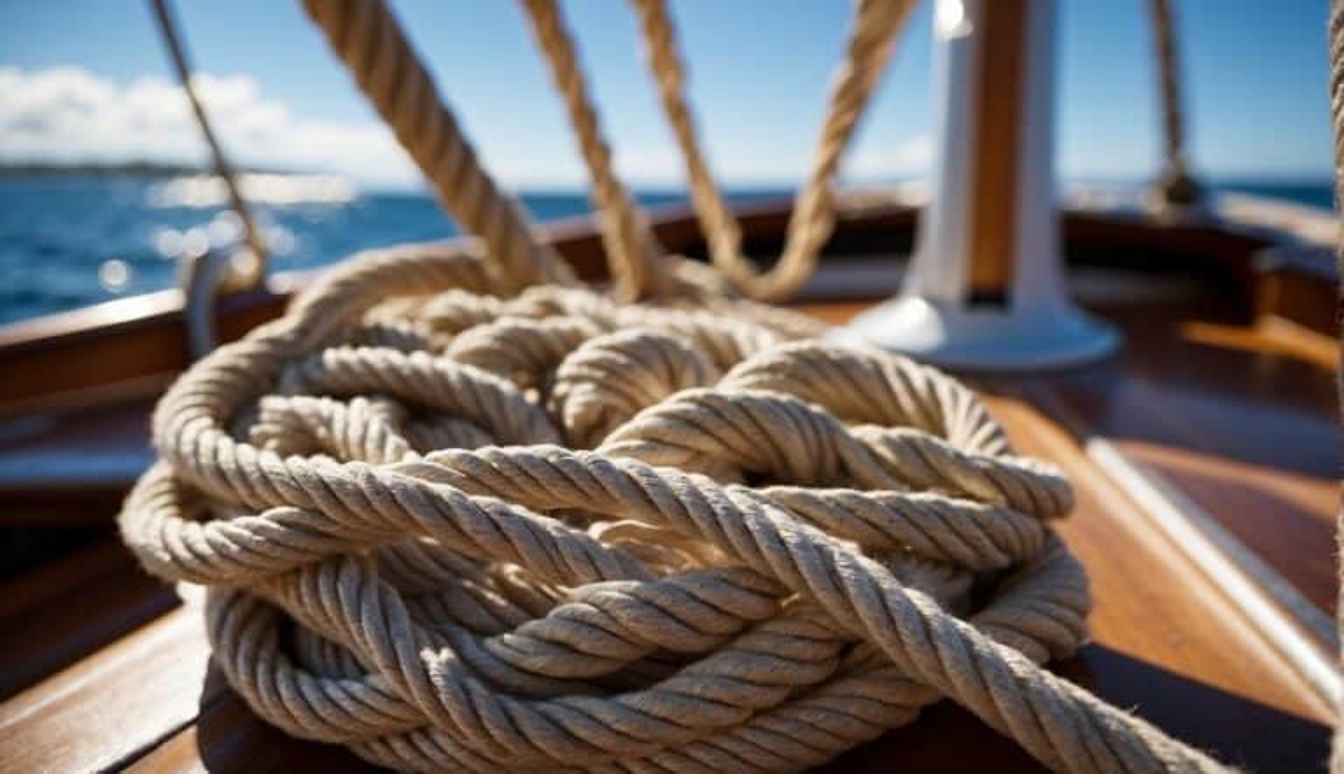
What's the real length of the white stanchion base at <982, 335>, longest dimension? A rough figure will do.
=> 22 centimeters.
So how far away from us is the white stanchion base at <982, 335> in this picture? A rough figure will do.
=> 90 centimeters.
